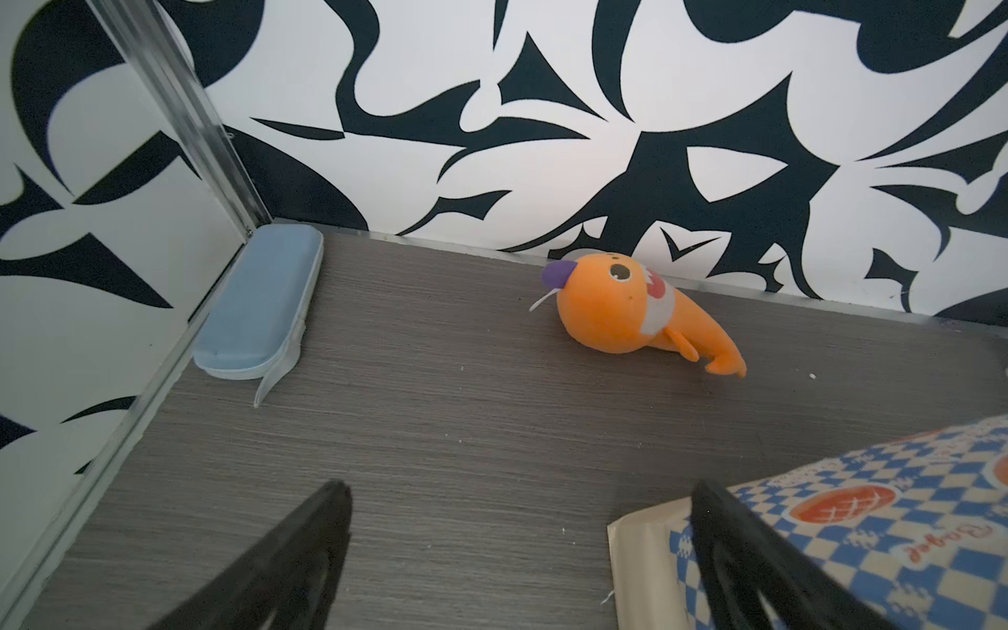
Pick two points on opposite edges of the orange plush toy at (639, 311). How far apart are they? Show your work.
Actual size ~ 22.2 cm
Endpoints: (542, 279), (734, 343)
Size in the image = sqrt((734 - 542)**2 + (343 - 279)**2) = 202 px
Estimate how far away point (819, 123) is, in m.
0.364
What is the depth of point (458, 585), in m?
0.283
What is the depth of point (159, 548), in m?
0.274
